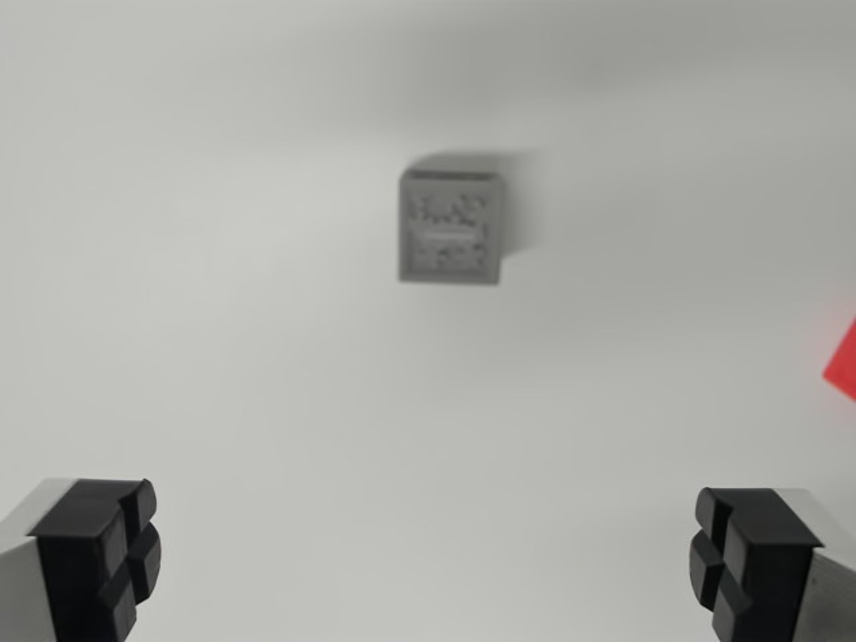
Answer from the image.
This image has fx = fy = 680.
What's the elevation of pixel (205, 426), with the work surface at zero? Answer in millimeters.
About 0 millimetres
